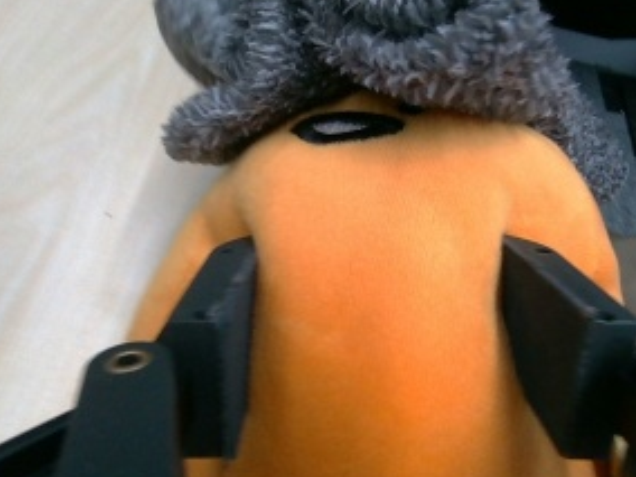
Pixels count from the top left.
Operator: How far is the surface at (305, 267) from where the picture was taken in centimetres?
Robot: 8.9
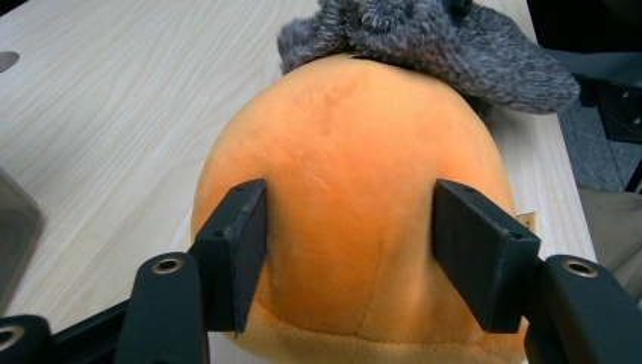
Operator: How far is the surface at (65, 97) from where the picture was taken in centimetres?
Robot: 28.6
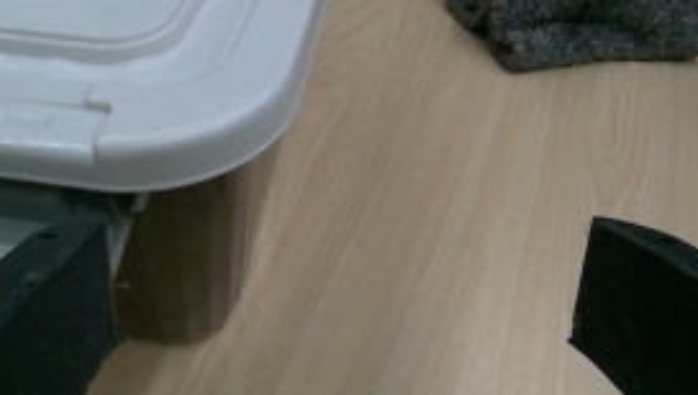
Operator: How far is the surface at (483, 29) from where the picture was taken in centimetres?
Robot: 41.3
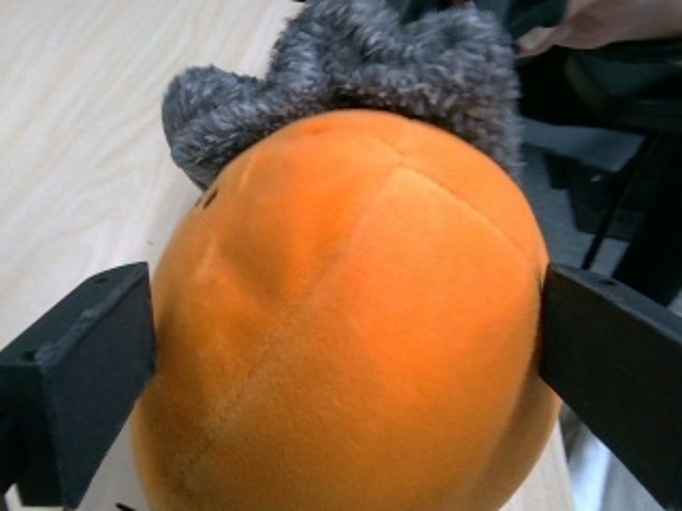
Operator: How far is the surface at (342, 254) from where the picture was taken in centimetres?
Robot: 8.2
